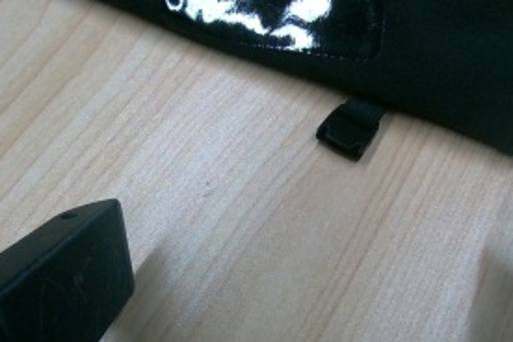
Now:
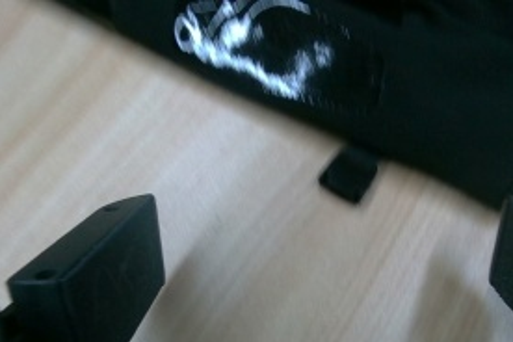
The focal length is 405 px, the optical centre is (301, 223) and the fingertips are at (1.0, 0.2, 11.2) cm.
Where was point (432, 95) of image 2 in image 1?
[435, 43]
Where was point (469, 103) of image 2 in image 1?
[473, 50]
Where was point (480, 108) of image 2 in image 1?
[484, 56]
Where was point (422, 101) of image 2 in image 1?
[426, 49]
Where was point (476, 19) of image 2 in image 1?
out of view
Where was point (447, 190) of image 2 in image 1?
[453, 138]
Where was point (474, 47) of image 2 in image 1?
out of view
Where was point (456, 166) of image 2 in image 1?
[461, 115]
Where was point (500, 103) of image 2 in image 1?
[504, 51]
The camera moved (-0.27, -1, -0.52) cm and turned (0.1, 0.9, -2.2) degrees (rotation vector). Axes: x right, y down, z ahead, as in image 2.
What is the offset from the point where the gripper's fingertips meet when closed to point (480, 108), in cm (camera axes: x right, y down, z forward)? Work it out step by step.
In image 1: (484, 56)
Lens distortion: small
Corrected for the turn = (484, 56) rotated by (-0.1, -0.9, 2.2) degrees = (482, 65)
Disparity in y = 65 - 108 = -43 px
Pixels from centre = 65 - 223 = -158 px
Depth = (focal length · move down - pixels from centre · move ahead) / disparity = (405 · (-1) - (-158) · (-0.52)) / (-43) = (-405 - 82.16) / (-43) = -487.16 / (-43) = 11.3 cm
Right of the camera = (x - centre x) · depth / focal length = (480 - 301) · 11.3 / 405 = 5.0 cm
Down from the camera = (y - centre y) · depth / focal length = (108 - 223) · 11.3 / 405 = -3.2 cm
Offset = (right, down, depth) - fingertips = (5.0, -3.2, 11.3) - (1.0, 0.2, 11.2) = (4.0, -3.4, 0.1) cm
If I closed now, would that point be between the fingertips? no
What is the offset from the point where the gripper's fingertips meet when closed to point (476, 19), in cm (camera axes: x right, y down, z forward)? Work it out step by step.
In image 1: out of view, so can't triangulate
Depth ≈ 13.0 cm
Right of the camera = (x - centre x) · depth / focal length = (476 - 301) · 13.0 / 405 = 5.6 cm
Down from the camera = (y - centre y) · depth / focal length = (19 - 223) · 13.0 / 405 = -6.5 cm
Offset = (right, down, depth) - fingertips = (5.6, -6.5, 13.0) - (1.0, 0.2, 11.2) = (4.6, -6.7, 1.8) cm
If I closed now, would that point be between the fingertips? no
